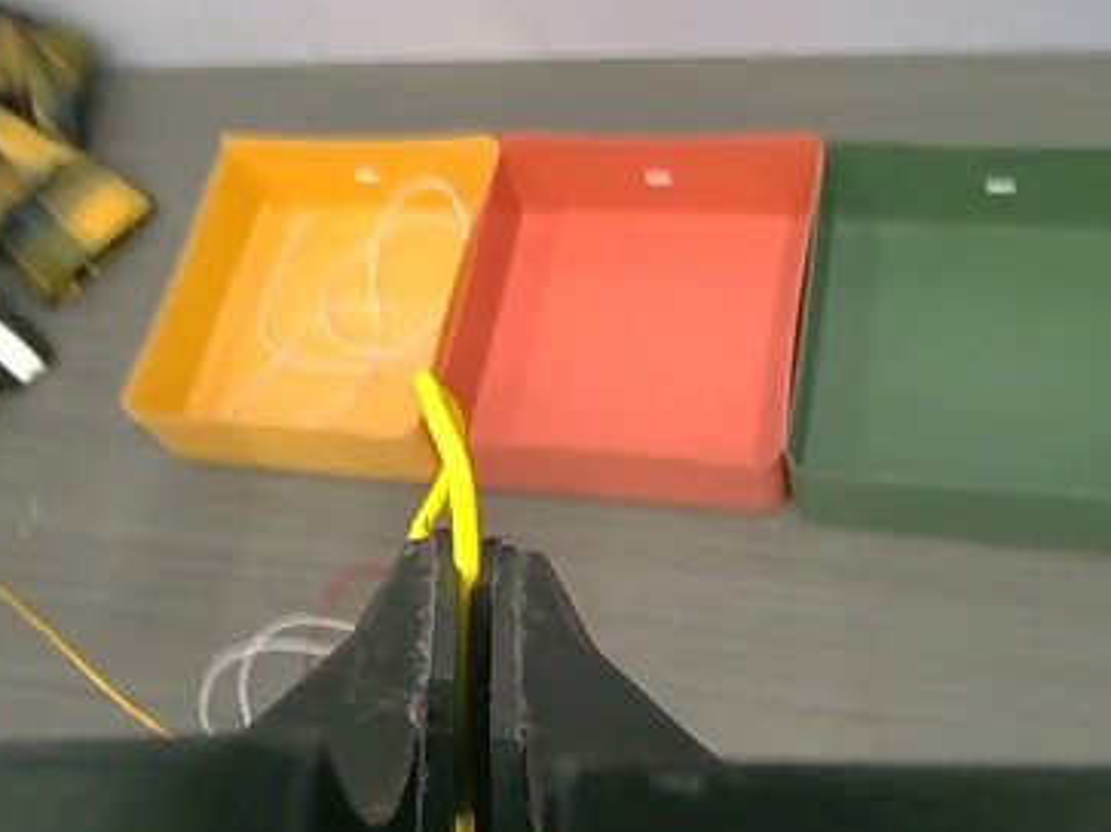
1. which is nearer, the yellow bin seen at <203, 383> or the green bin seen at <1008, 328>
green bin
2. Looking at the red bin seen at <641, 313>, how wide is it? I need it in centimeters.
19.0
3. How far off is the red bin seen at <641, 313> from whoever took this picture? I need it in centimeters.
68.9
